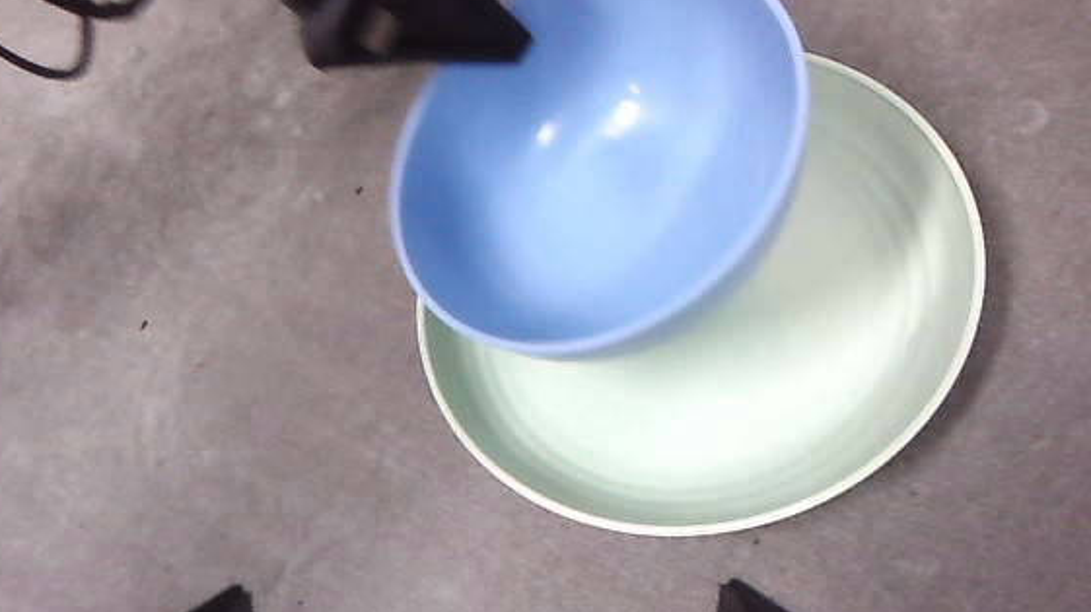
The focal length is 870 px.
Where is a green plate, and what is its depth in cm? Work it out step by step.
Location: (819, 405)
Edge pixels: (500, 480), (968, 183)
Size in the image = sqrt((968 - 500)^2 + (480 - 183)^2) = 554 px
Actual size ≈ 18.7 cm
Depth = focal length * actual size / size in the image = 870 * 18.7 / 554 = 29.4 cm
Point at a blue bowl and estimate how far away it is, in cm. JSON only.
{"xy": [601, 148], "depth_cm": 32.8}
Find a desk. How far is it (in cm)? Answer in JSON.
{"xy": [139, 327], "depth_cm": 41.8}
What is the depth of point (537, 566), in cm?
31.9
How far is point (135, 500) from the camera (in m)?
0.383
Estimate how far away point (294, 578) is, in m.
0.346
